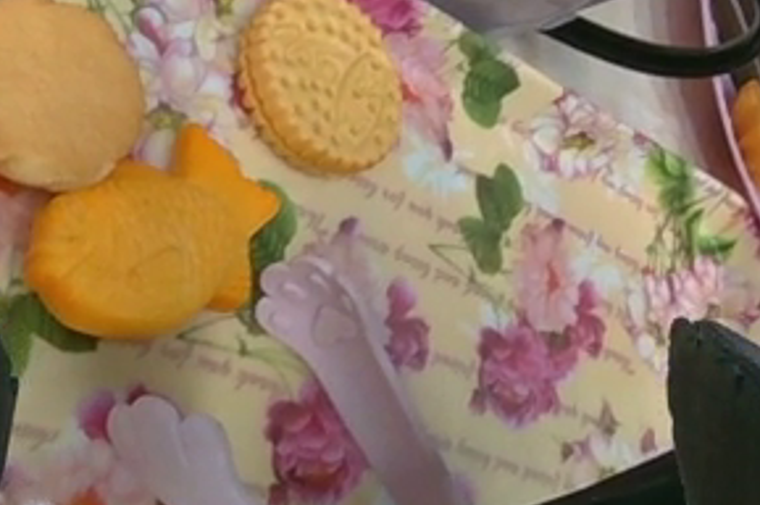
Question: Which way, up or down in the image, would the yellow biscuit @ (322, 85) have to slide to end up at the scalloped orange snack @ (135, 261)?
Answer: Down.

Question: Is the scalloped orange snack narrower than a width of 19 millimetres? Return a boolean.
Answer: False

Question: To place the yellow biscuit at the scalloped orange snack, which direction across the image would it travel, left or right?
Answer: Left.

